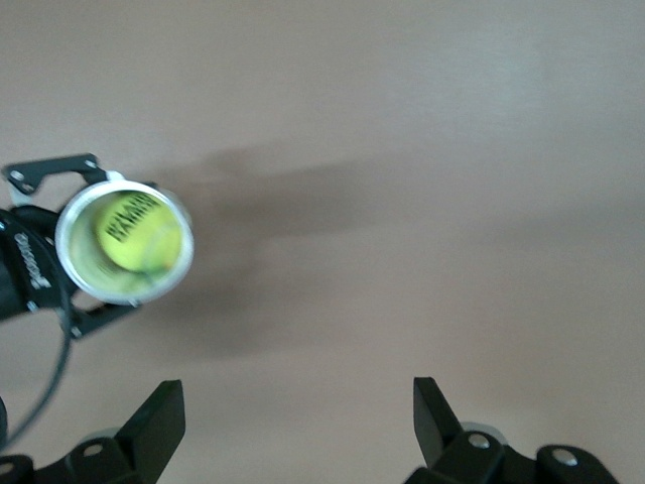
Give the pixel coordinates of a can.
<71, 264>
